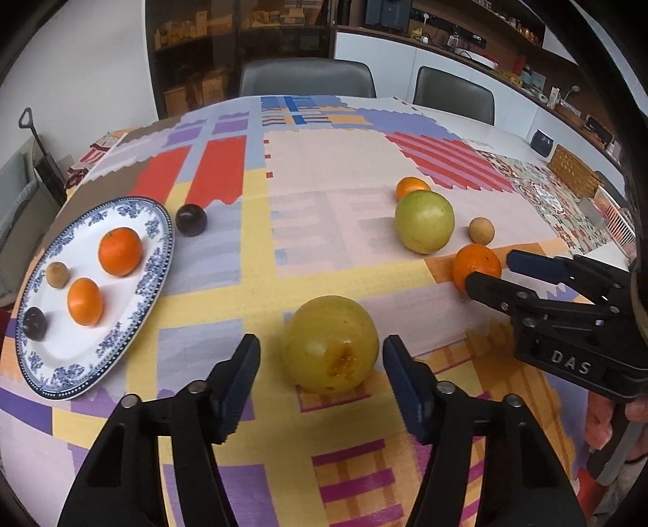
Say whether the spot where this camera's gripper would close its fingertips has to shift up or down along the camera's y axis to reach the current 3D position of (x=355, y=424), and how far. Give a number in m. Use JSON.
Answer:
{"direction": "down", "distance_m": 0.044}

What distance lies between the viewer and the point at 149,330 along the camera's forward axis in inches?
5.35

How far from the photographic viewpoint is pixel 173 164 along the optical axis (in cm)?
26.8

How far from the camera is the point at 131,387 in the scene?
0.111 meters

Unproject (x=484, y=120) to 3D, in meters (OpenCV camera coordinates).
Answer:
(0.639, -0.606, 0.673)

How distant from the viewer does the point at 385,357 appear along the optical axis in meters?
0.110

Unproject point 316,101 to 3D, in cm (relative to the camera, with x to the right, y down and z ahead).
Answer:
(-1.1, -39.4, 46.4)

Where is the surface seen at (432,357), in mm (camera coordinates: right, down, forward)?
(70, 51, 139)

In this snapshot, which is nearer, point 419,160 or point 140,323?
point 140,323

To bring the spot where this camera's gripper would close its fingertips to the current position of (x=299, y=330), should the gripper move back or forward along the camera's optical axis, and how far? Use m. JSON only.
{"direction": "back", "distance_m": 0.028}

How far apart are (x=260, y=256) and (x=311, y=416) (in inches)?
4.56

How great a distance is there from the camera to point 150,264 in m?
0.155

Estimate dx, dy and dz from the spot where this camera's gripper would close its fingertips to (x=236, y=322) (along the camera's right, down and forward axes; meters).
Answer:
(-0.052, -0.006, 0.016)

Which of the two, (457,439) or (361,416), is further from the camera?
(361,416)

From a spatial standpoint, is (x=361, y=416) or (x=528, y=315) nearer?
(x=528, y=315)

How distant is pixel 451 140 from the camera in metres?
0.384

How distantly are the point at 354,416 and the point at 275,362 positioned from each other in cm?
5.3

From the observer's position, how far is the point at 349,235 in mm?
197

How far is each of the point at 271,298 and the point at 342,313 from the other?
0.223 feet

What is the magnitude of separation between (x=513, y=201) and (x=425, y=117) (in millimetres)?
327

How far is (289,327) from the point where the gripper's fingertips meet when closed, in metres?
0.028

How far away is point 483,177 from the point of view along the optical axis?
0.300m

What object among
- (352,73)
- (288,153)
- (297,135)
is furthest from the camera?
(352,73)

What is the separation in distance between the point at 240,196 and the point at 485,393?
10.24 inches

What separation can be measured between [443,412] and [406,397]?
0.062 ft

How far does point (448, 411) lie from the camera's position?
6.0cm

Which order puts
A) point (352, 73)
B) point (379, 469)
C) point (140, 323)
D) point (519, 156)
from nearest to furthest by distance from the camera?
point (379, 469) < point (140, 323) < point (519, 156) < point (352, 73)
